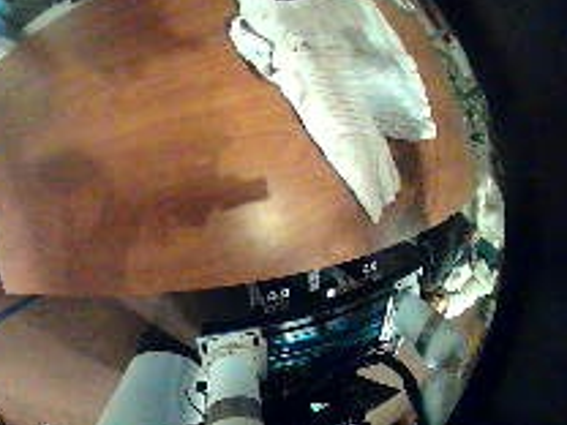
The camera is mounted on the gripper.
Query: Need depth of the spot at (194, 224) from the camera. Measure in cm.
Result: The depth is 28.5 centimetres.
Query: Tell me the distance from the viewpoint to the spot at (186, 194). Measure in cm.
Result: 27.6 centimetres from the camera.
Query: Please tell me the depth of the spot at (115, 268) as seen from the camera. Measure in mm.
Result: Somewhere near 245 millimetres.
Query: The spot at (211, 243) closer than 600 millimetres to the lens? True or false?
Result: True
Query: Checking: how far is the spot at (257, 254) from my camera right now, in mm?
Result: Maybe 323 millimetres.
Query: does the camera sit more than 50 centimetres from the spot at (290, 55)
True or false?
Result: False
